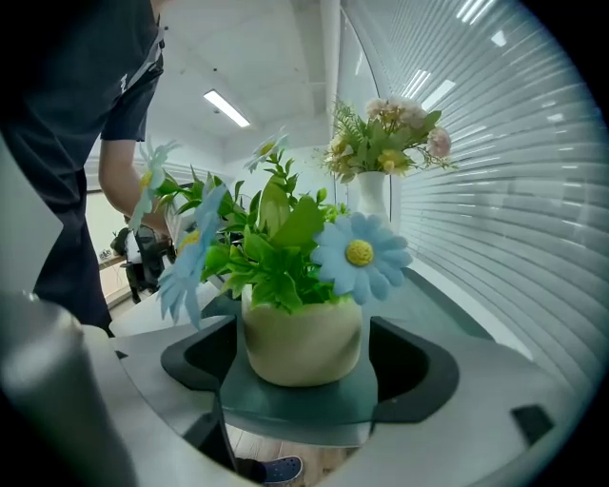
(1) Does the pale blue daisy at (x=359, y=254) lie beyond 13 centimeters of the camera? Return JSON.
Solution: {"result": false}
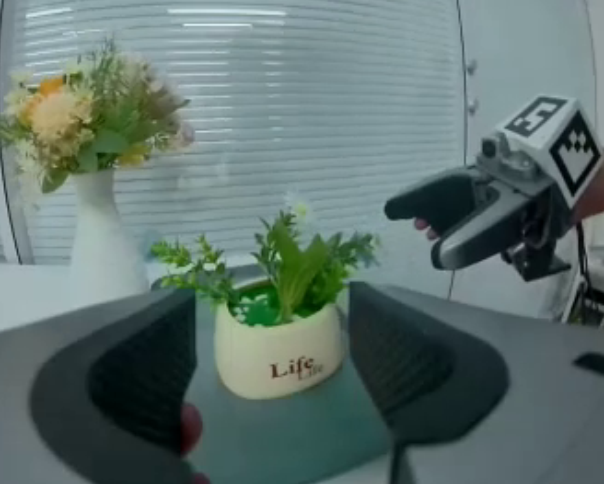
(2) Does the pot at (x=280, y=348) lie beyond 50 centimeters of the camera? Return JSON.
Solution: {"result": false}
